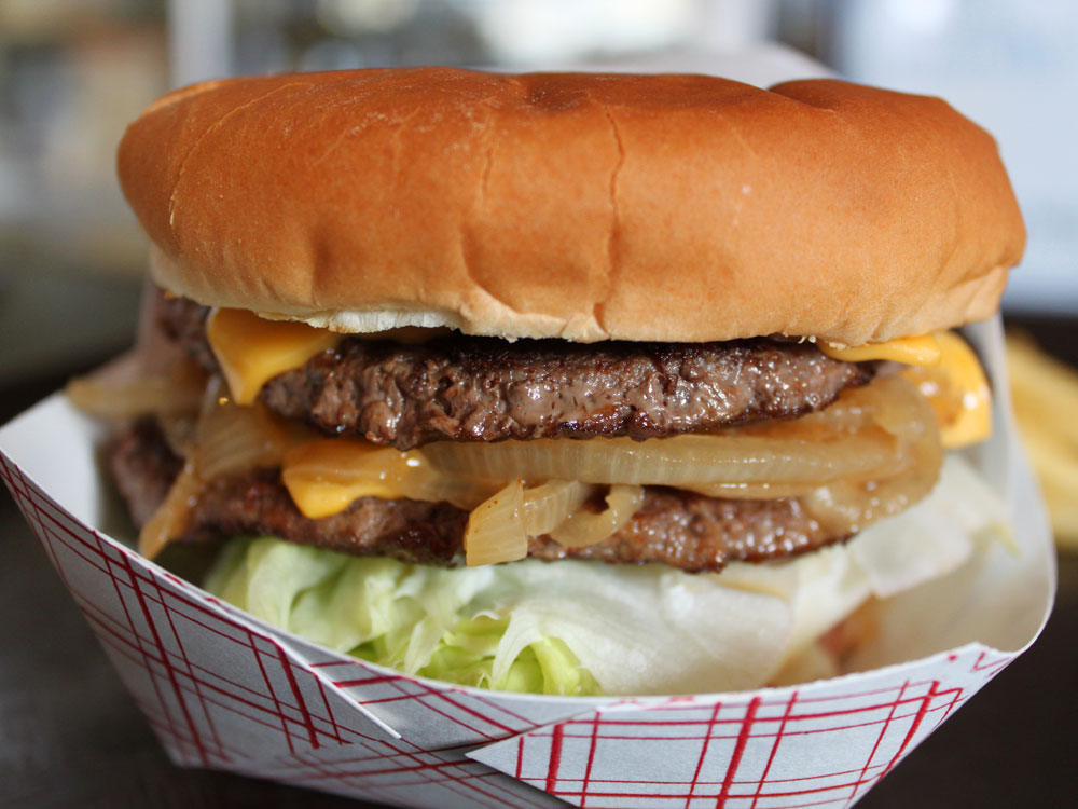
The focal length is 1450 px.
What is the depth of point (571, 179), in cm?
15.8
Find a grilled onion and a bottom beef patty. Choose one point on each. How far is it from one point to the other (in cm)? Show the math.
Grilled onion: pixel (719, 452), depth ≈ 18.0 cm
Bottom beef patty: pixel (444, 522), depth ≈ 18.3 cm
Offset across the image ≈ 3.5 cm
Depth offset = 18.3 − 18.0 = 0.3 cm
Distance = √(offset across the image² + depth offset²) = √(3.5² + 0.3²) = 3.5 cm
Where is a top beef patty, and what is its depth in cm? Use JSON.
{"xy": [537, 385], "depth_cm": 17.1}
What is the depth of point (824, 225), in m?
0.16
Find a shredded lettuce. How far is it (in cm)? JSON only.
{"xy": [598, 607], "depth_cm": 19.0}
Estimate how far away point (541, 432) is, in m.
0.17
